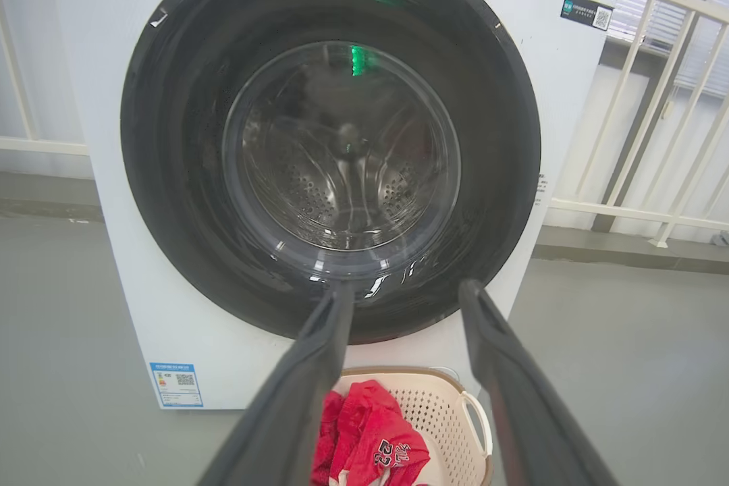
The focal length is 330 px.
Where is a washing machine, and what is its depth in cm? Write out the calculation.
Pixel: (254, 137)
Edge pixels: (102, 204), (545, 204)
Size in the image = 545 − 102 = 443 px
Actual size ≈ 57.9 cm
Depth = focal length × actual size / size in the image = 330 × 57.9 / 443 = 43.1 cm
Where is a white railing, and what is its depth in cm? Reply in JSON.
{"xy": [671, 217], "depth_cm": 155.1}
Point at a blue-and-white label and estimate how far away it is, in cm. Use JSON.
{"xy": [176, 380], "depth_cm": 51.8}
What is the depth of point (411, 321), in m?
0.483
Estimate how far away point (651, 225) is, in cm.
163.0
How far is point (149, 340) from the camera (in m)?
0.478
